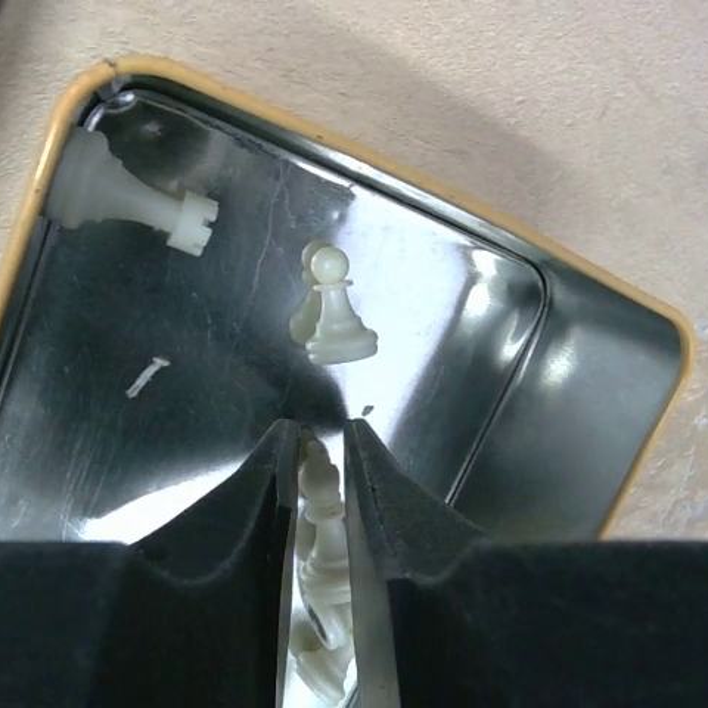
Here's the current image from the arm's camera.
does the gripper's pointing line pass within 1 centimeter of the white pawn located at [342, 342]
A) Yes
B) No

B

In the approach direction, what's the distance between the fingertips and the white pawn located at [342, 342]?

0.010 meters

